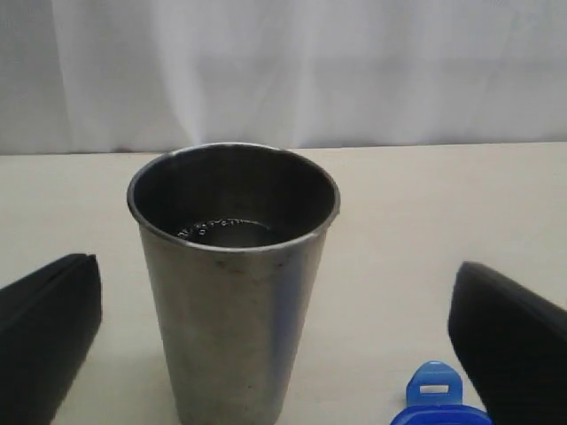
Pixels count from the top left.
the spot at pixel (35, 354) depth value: 0.075 m
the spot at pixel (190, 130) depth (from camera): 0.514 m
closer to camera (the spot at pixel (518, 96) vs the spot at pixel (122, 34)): The spot at pixel (122, 34)
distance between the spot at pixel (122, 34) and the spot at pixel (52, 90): 0.096 m
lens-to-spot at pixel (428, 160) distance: 0.535 m
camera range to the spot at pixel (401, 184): 0.483 m
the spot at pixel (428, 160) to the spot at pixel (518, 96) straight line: 0.173 m
